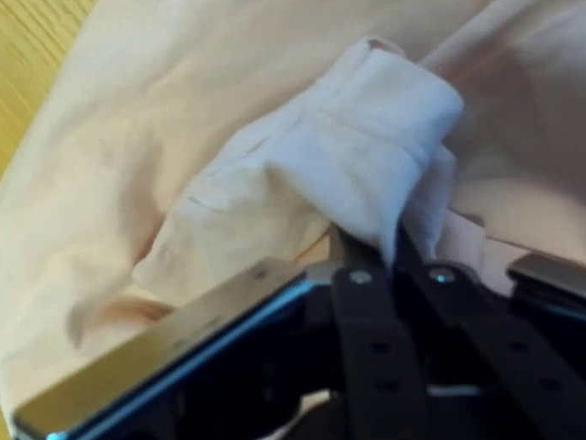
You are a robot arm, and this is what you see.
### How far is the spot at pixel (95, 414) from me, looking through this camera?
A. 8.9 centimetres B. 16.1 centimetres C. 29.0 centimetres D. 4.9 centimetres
A

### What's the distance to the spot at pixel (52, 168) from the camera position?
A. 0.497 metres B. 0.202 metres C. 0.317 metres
B

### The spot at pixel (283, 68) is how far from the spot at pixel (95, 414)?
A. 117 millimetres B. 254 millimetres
A

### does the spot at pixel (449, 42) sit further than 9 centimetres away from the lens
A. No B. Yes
B

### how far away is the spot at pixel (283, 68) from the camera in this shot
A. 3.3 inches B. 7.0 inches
B

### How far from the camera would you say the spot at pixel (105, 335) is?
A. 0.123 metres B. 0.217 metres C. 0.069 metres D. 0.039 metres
B

